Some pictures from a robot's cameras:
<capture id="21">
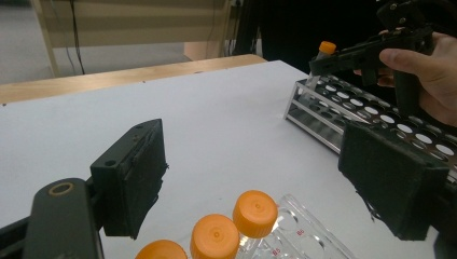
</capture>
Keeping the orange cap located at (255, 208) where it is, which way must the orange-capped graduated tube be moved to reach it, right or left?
right

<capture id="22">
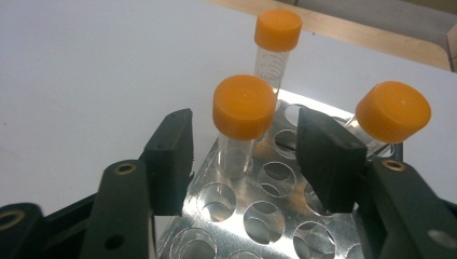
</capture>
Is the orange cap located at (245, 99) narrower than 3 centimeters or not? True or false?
True.

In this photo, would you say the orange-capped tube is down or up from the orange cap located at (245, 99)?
up

